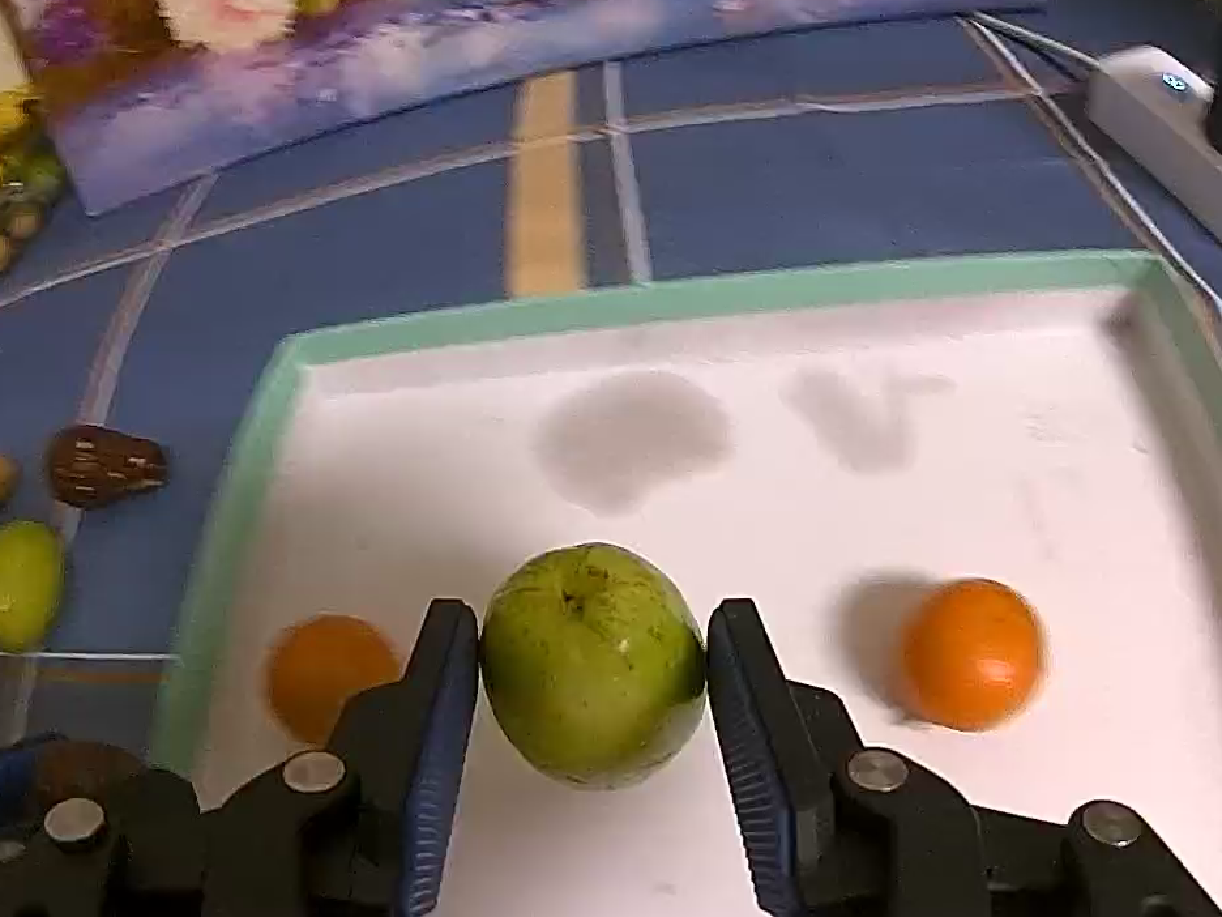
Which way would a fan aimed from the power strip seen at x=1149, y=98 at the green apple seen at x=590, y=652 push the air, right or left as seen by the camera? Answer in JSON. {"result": "left"}
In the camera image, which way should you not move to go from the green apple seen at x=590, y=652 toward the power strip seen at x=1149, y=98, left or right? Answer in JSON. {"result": "left"}
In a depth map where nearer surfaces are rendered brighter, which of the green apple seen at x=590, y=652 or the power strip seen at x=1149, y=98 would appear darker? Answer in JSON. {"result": "the power strip"}
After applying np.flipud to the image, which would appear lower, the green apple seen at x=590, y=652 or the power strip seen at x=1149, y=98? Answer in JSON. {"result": "the power strip"}
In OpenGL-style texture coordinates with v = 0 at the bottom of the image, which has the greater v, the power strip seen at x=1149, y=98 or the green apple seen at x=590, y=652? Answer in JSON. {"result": "the power strip"}
